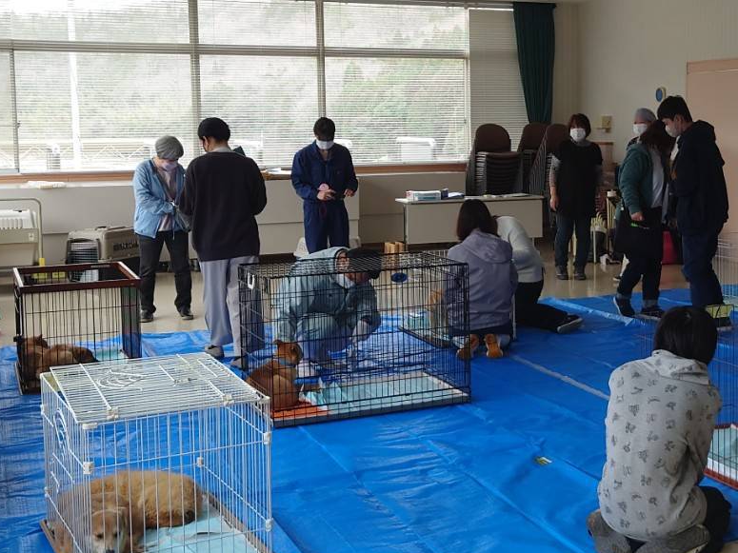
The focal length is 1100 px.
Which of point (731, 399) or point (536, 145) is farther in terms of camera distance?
point (536, 145)

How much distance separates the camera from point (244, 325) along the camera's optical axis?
5864 mm

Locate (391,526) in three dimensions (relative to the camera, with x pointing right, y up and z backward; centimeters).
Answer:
(9, -91, -405)

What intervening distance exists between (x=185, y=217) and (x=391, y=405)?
6.72 ft

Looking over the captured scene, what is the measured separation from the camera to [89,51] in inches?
462

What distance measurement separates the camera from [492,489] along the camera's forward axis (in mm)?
4337

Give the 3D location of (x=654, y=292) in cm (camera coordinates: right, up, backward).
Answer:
(206, -12, -774)

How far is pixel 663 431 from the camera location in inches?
134

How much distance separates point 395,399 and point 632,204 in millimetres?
2665

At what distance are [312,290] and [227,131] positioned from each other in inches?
60.0

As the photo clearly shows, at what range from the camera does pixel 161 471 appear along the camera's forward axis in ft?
13.4

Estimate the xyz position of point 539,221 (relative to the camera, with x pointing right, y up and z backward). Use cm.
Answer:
(188, 61, -1199)

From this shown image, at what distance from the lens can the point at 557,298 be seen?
883 centimetres

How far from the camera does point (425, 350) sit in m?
6.23

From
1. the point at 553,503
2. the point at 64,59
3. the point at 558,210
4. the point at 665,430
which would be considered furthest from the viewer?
the point at 64,59

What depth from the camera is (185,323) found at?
27.4ft

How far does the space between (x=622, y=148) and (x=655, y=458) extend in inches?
363

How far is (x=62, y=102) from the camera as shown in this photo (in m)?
11.7

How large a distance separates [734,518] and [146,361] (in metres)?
2.35

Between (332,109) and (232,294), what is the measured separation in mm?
6109

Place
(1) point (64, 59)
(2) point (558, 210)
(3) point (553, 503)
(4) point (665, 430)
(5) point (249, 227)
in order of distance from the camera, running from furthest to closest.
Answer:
(1) point (64, 59) → (2) point (558, 210) → (5) point (249, 227) → (3) point (553, 503) → (4) point (665, 430)

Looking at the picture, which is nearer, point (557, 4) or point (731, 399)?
point (731, 399)
